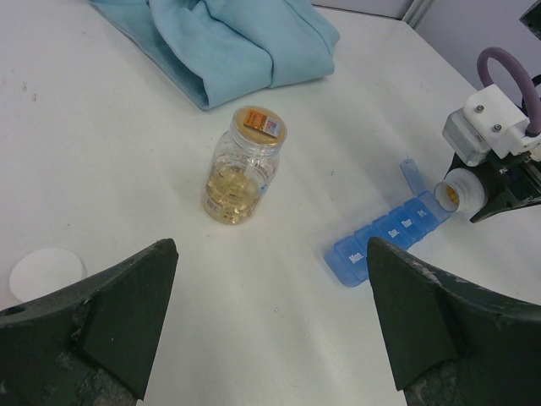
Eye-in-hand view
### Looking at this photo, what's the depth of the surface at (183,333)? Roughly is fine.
22 centimeters.

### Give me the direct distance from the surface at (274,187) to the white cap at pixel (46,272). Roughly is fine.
20 centimeters.

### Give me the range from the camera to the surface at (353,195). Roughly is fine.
36 centimeters.

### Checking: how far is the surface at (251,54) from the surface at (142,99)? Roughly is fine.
13 centimeters.

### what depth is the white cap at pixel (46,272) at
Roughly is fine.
21 centimeters.

